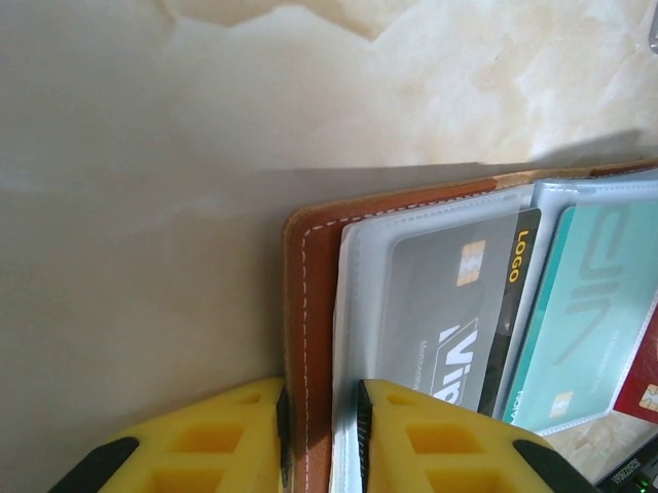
If a wiper moved leftward across the whole photo, which would it pass later, the dark grey card at (443, 299) or the red card at (642, 385)?
(A) the red card
(B) the dark grey card
(B) the dark grey card
The red card at (642, 385) should sit in the middle of the final image. Adding canvas is not allowed, only trimming: which side, left or right?
(A) left
(B) right
(A) left
